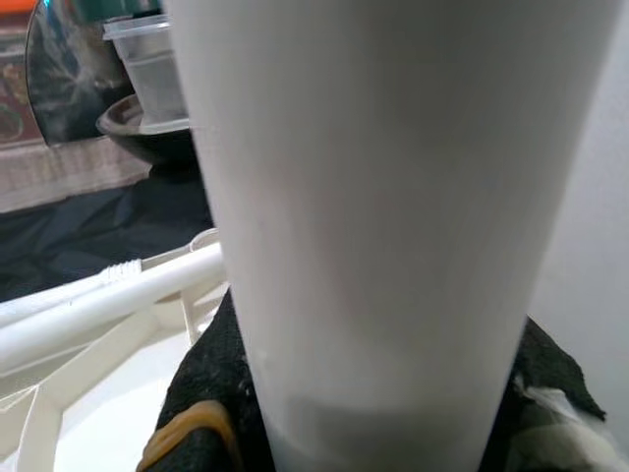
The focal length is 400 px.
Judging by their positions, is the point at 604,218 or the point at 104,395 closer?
the point at 604,218

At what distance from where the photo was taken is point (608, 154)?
0.669 feet

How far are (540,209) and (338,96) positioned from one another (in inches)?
1.23

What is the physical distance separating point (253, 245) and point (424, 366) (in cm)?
3.2

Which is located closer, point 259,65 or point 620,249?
point 259,65

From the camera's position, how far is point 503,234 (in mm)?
53

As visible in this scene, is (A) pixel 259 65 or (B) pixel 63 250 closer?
(A) pixel 259 65

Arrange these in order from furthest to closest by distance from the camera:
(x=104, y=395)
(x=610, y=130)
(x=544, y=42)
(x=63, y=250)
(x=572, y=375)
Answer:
(x=63, y=250)
(x=104, y=395)
(x=610, y=130)
(x=572, y=375)
(x=544, y=42)

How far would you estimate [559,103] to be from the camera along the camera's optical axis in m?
0.05

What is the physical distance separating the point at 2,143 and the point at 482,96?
42.77 inches

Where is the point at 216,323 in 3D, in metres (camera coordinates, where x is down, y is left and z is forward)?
(0.017, 0.018, 0.075)

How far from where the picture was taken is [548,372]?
0.07 m

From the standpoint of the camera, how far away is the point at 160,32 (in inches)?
20.47

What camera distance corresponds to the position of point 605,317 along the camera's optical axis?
23.0 cm

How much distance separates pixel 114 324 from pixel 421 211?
351 millimetres

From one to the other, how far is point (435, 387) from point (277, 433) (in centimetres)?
2.7

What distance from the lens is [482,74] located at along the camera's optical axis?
4.3cm

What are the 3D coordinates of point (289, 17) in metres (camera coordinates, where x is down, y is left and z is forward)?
(-0.023, 0.003, 0.043)

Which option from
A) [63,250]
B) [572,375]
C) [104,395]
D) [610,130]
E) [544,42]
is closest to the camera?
[544,42]

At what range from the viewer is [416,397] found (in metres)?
0.06

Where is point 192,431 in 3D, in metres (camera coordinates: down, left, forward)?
(0.029, 0.018, 0.057)

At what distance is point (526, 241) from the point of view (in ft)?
0.18
